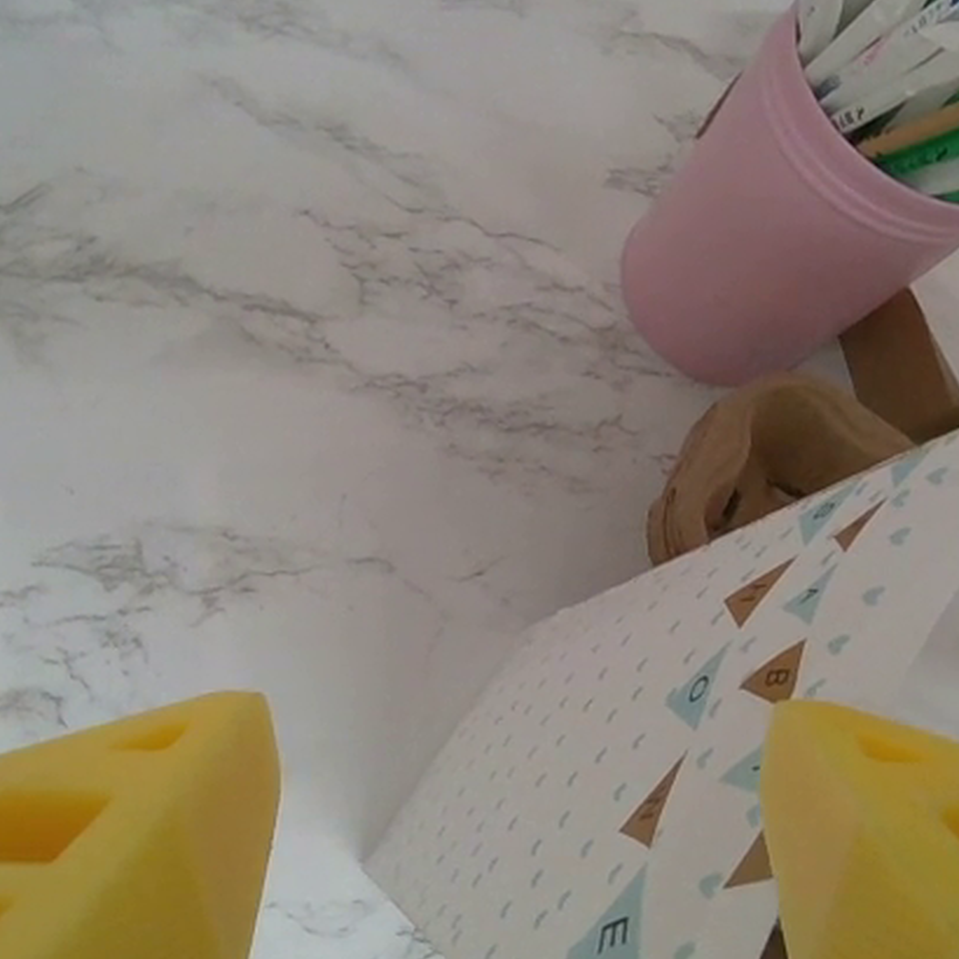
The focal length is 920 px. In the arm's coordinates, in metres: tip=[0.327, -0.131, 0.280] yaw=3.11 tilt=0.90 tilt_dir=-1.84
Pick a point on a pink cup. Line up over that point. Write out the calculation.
Pink cup: pixel (780, 239)
Going straight down, the gripper lands at: (322, 785)
Error right in the picture ≈ 0.144 m
Error up in the picture ≈ 0.194 m
Picture right, in the arm's axes = (cos(yaw), sin(yaw)) = (cos(3.11), sin(3.11)) = (-1.000, 0.032)
Picture up, in the arm's axes = (-sin(yaw), cos(yaw)) = (-0.032, -1.000)
Move = error right · picture right + error up · picture up = 0.144 · (-1.000, 0.032) + 0.194 · (-0.032, -1.000) = (-0.150, -0.189) m
Goal = tip + move = (0.327, -0.131) + (-0.150, -0.189) = (0.177, -0.320) m
Length of the move = √((-0.150)² + (-0.189)²) = 0.241 m
Lined up already (within 0.02 m)? 0.241 ≥ 0.02, so no
